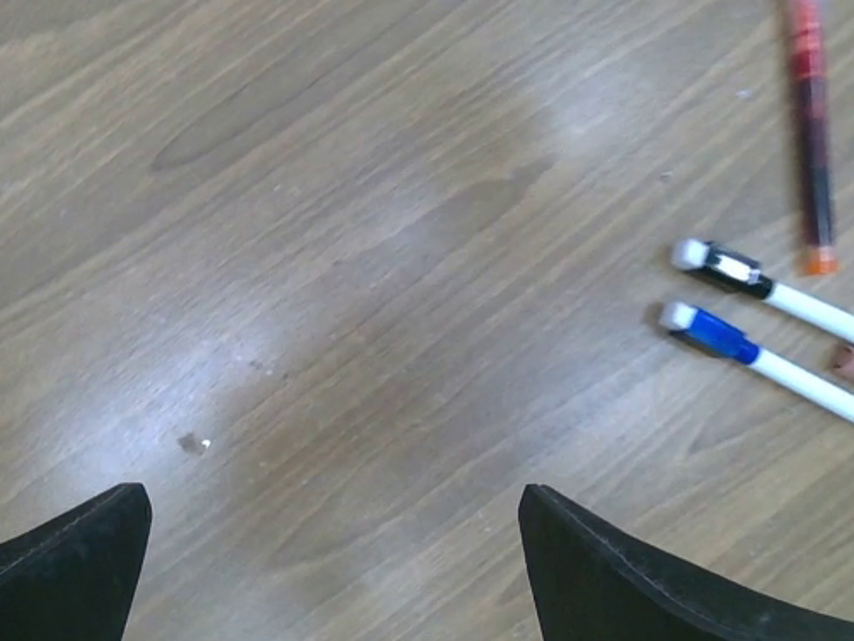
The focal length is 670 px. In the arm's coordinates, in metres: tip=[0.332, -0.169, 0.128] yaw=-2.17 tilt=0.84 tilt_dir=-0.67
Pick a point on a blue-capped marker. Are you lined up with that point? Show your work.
Blue-capped marker: pixel (784, 365)
Spot straight below the gripper: (322, 454)
Gap right in the image ≈ 0.184 m
Gap up in the image ≈ 0.035 m
Image right, in the arm's axes = (cos(yaw), sin(yaw)) = (cos(-2.17), sin(-2.17)) = (-0.564, -0.826)
Image up, in the arm's axes = (-sin(yaw), cos(yaw)) = (0.826, -0.564)
Move = gap right × image right + gap up × image up = 0.184 × (-0.564, -0.826) + 0.035 × (0.826, -0.564) = (-0.075, -0.172) m
Target = tip + move = (0.332, -0.169) + (-0.075, -0.172) = (0.257, -0.341) m
Distance to move = √((-0.075)² + (-0.172)²) = 0.188 m
Lined up (within 0.02 m)? 0.188 ≥ 0.02, so no
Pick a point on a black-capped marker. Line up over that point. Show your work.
Black-capped marker: pixel (774, 292)
Spot straight below the gripper: (322, 454)
Gap right in the image ≈ 0.177 m
Gap up in the image ≈ 0.063 m
Image right, in the arm's axes = (cos(yaw), sin(yaw)) = (cos(-2.17), sin(-2.17)) = (-0.564, -0.826)
Image up, in the arm's axes = (-sin(yaw), cos(yaw)) = (0.826, -0.564)
Move = gap right × image right + gap up × image up = 0.177 × (-0.564, -0.826) + 0.063 × (0.826, -0.564) = (-0.048, -0.182) m
Target = tip + move = (0.332, -0.169) + (-0.048, -0.182) = (0.284, -0.351) m
Distance to move = √((-0.048)² + (-0.182)²) = 0.188 m
Lined up to begin with (within 0.02 m)? 0.188 ≥ 0.02, so no
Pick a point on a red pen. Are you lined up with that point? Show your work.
Red pen: pixel (810, 137)
Spot straight below the gripper: (322, 454)
Gap right in the image ≈ 0.192 m
Gap up in the image ≈ 0.124 m
Image right, in the arm's axes = (cos(yaw), sin(yaw)) = (cos(-2.17), sin(-2.17)) = (-0.564, -0.826)
Image up, in the arm's axes = (-sin(yaw), cos(yaw)) = (0.826, -0.564)
Move = gap right × image right + gap up × image up = 0.192 × (-0.564, -0.826) + 0.124 × (0.826, -0.564) = (-0.006, -0.229) m
Target = tip + move = (0.332, -0.169) + (-0.006, -0.229) = (0.326, -0.398) m
Distance to move = √((-0.006)² + (-0.229)²) = 0.229 m
Lined up (within 0.02 m)? 0.229 ≥ 0.02, so no
